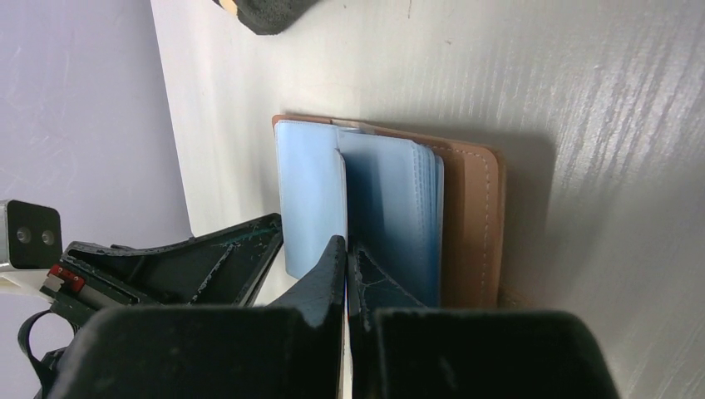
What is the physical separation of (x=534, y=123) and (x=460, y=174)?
27mm

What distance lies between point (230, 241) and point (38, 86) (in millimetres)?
442

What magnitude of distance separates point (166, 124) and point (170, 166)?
0.070 metres

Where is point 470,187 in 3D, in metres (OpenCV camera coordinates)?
(0.038, -0.004, 0.113)

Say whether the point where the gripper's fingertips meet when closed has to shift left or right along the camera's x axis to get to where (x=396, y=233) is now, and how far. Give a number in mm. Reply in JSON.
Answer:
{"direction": "right", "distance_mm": 19}

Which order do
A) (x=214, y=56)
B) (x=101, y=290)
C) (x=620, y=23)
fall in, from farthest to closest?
1. (x=214, y=56)
2. (x=101, y=290)
3. (x=620, y=23)

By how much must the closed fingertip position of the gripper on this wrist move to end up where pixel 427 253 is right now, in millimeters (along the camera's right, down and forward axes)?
(29, 2, -20)

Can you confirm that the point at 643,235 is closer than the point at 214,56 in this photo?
Yes

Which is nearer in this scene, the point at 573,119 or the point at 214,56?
the point at 573,119

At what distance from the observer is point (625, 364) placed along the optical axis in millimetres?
89

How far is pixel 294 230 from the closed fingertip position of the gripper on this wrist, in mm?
55

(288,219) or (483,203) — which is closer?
(483,203)

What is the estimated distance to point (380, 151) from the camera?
0.138 metres

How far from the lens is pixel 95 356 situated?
31mm

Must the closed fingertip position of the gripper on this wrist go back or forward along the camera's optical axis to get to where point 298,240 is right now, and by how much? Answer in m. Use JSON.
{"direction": "forward", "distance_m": 0.046}

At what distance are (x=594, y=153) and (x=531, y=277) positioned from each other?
0.040 metres

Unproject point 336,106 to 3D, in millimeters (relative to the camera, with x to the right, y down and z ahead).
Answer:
(-7, -44, 170)

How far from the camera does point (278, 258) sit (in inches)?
11.01

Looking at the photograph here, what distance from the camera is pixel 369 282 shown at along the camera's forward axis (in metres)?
0.093

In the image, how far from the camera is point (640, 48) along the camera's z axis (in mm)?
73

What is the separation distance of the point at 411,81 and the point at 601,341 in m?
0.097

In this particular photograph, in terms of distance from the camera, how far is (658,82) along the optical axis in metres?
0.072

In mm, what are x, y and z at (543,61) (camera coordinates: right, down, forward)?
(48, -35, 89)

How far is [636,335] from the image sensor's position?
8.6cm

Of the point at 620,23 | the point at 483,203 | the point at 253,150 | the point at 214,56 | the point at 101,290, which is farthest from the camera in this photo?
the point at 214,56

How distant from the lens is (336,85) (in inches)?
6.52

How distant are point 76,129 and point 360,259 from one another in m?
0.560
